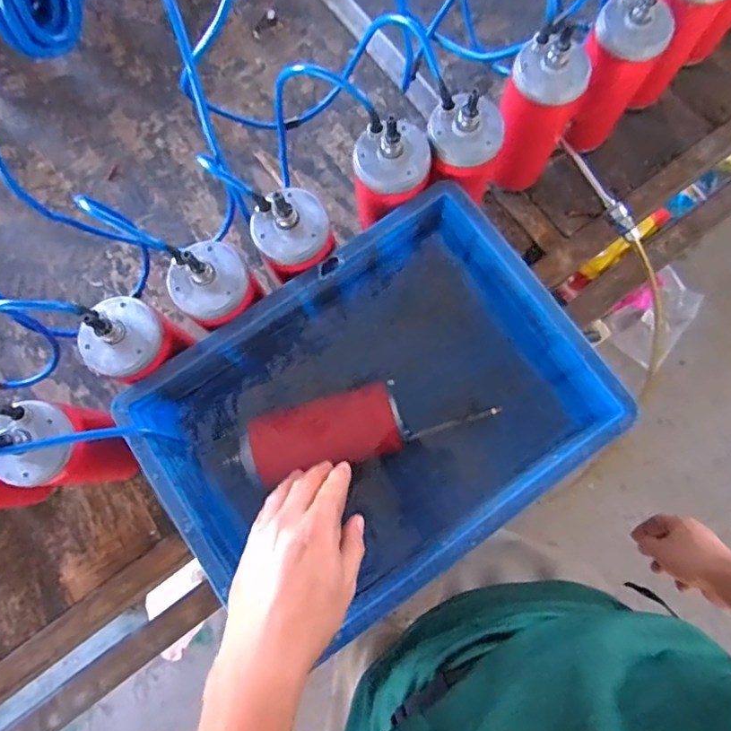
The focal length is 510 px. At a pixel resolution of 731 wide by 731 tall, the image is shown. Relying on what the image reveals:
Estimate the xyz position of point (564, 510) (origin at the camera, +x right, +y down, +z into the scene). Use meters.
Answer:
(0.506, 0.369, 1.289)

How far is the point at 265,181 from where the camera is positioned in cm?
66.9

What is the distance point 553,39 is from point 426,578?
0.509 meters

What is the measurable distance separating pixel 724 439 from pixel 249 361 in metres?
1.319

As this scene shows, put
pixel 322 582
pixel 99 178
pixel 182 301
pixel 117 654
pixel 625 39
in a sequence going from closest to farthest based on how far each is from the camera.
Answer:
pixel 322 582
pixel 182 301
pixel 625 39
pixel 117 654
pixel 99 178

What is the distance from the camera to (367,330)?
555mm

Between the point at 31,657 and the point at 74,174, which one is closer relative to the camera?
the point at 31,657

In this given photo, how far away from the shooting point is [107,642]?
4.156 feet

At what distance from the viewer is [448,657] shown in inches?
16.01

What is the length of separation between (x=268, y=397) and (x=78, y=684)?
1.250 ft

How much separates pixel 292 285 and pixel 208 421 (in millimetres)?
169

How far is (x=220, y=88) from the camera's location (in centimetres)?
68.9

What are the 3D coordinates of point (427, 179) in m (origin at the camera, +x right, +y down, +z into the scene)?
(0.062, -0.186, 0.509)

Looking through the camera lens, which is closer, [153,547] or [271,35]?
[153,547]

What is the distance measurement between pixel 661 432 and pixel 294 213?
123.5 centimetres

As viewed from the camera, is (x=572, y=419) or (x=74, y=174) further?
(x=74, y=174)

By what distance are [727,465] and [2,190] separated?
5.243 ft

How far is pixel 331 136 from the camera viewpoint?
67.4 centimetres

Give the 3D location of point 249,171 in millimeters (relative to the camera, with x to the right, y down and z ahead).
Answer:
(-151, -253, 663)

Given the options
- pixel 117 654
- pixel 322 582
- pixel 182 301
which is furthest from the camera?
pixel 117 654

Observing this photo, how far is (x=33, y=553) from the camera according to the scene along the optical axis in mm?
580

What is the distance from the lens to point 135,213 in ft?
2.169

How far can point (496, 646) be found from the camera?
392mm
